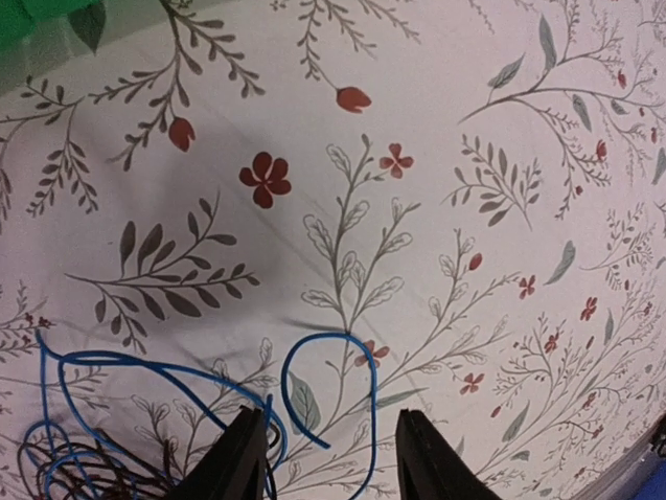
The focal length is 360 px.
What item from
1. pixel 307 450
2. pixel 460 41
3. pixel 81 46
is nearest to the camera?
pixel 81 46

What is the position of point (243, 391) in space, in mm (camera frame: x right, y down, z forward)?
(-35, 55, 128)

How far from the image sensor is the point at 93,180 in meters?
0.096

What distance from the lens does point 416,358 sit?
14.6cm

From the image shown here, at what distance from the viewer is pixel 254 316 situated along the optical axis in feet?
0.399

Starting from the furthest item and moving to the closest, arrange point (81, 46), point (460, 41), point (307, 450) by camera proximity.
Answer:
point (307, 450)
point (460, 41)
point (81, 46)

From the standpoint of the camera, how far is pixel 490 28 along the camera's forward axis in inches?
4.65

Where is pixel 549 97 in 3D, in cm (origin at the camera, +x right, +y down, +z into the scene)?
(10.0, -7.0, 13.3)

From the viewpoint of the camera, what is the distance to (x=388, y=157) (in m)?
0.121

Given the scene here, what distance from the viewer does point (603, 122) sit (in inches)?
5.80

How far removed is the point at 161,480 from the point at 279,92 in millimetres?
171

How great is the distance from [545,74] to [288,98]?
11.9 centimetres

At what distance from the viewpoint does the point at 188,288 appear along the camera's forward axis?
11.3cm

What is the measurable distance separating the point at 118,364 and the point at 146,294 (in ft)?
0.106

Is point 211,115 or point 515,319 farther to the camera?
point 515,319

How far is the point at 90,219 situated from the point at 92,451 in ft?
0.345

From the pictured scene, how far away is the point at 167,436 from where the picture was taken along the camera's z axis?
4.90 inches

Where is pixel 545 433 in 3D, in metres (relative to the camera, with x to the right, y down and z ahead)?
(0.151, 0.131, 0.200)

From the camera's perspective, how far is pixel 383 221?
0.126 metres

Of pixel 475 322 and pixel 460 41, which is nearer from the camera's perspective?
pixel 460 41

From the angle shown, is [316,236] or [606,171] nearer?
[316,236]

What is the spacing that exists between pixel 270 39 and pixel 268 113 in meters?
0.025

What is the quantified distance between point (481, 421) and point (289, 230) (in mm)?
151
